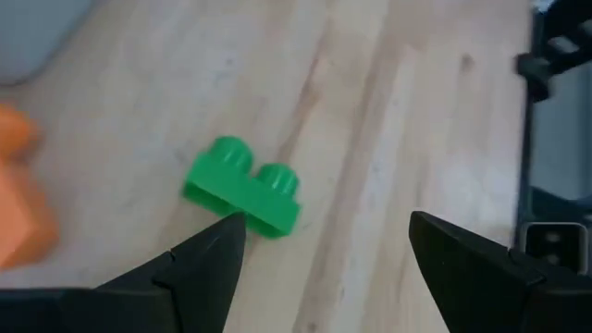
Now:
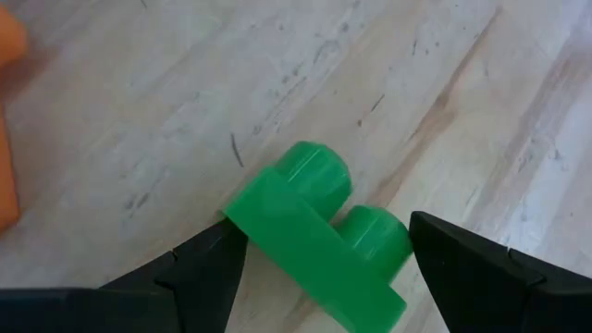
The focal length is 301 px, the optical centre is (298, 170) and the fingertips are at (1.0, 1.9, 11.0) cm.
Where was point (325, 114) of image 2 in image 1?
[230, 117]
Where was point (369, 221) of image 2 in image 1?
[278, 171]
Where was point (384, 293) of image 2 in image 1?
[290, 204]
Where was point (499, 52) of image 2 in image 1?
[336, 48]
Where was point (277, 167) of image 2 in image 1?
[209, 153]
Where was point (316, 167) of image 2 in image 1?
[238, 149]
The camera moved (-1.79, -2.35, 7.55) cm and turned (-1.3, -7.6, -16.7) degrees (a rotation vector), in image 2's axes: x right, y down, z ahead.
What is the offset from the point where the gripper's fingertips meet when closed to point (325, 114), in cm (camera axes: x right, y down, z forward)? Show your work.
Same point in image 1: (230, 117)
Lens distortion: small
Without the rotation = (230, 117) rotated by (1.3, 7.6, 16.7) degrees = (289, 100)
Disparity in x = 289 − 325 = -36 px
Pixels from centre = 289 − 298 = -9 px
Depth = (focal length × move right − pixels from centre × move ahead) / disparity = (301 × (-1.79) − (-9) × 7.55) / (-36) = (-538.79 − (-67.95)) / (-36) = -470.84 / (-36) = 13.1 cm
Right of the camera = (x − centre x) × depth / focal length = (325 − 298) × 13.1 / 301 = 1.2 cm
Down from the camera = (y − centre y) × depth / focal length = (114 − 170) × 13.1 / 301 = -2.4 cm
Offset = (right, down, depth) − fingertips = (1.2, -2.4, 13.1) − (1.0, 1.9, 11.0) = (0.2, -4.3, 2.1) cm
Would closing now pinch that exact spot? no
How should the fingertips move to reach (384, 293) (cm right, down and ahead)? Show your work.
Same point in image 1: (290, 204)
Lens distortion: small
Without the rotation = (290, 204) rotated by (1.3, 7.6, 16.7) degrees = (321, 199)
Disparity in y = 199 − 293 = -94 px
Pixels from centre = 199 − 170 = 29 px
Depth = (focal length × move down − pixels from centre × move ahead) / disparity = (301 × (-2.35) − 29 × 7.55) / (-94) = (-707.35 − 218.95) / (-94) = -926.3 / (-94) = 9.9 cm
Right of the camera = (x − centre x) × depth / focal length = (384 − 298) × 9.9 / 301 = 2.8 cm
Down from the camera = (y − centre y) × depth / focal length = (293 − 170) × 9.9 / 301 = 4.0 cm
Offset = (right, down, depth) − fingertips = (2.8, 4.0, 9.9) − (1.0, 1.9, 11.0) = (1.8, 2.1, -1.1) cm
Would closing now pinch that exact spot? maybe
